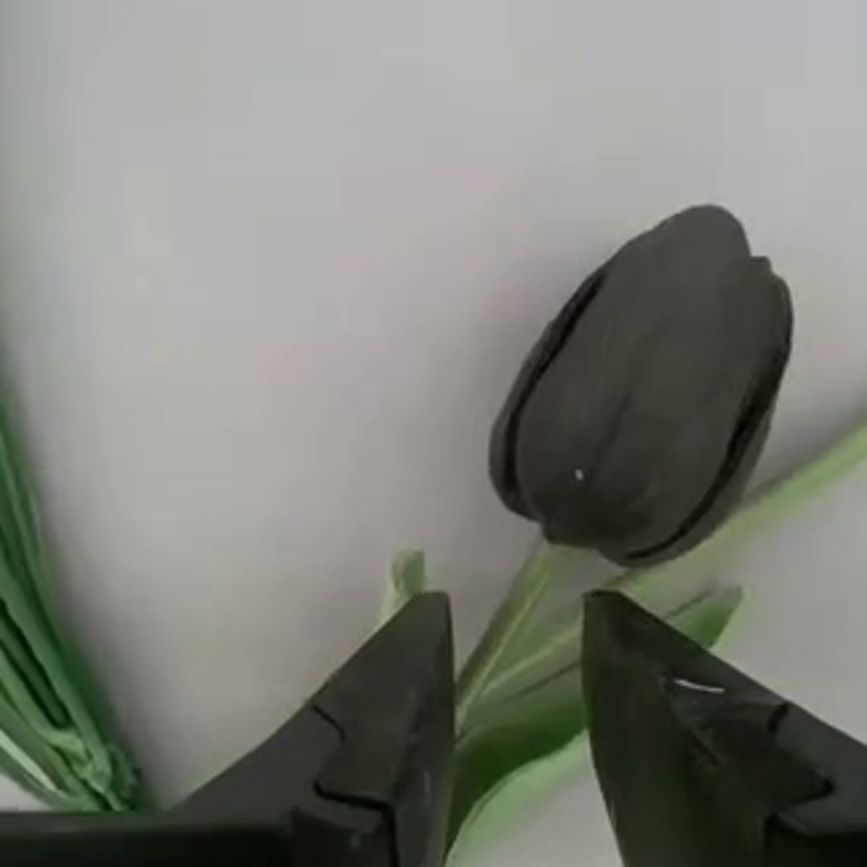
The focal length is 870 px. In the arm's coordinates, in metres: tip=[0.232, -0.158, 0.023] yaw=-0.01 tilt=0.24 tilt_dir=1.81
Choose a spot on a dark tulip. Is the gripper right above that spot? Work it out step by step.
Dark tulip: at (628, 438)
Where the gripper would land: (513, 584)
Gap right in the picture ≈ 0.014 m
Gap up in the picture ≈ 0.024 m
Picture right, in the arm's axes = (cos(yaw), sin(yaw)) = (cos(-0.01), sin(-0.01)) = (1.000, -0.010)
Picture up, in the arm's axes = (-sin(yaw), cos(yaw)) = (0.010, 1.000)
Move = gap right · picture right + gap up · picture up = 0.014 · (1.000, -0.010) + 0.024 · (0.010, 1.000) = (0.014, 0.024) m
Goal = tip + move = (0.232, -0.158) + (0.014, 0.024) = (0.246, -0.134) m
Length of the move = √(0.014² + 0.024²) = 0.028 m
Lined up (within 0.02 m)? 0.028 ≥ 0.02, so no
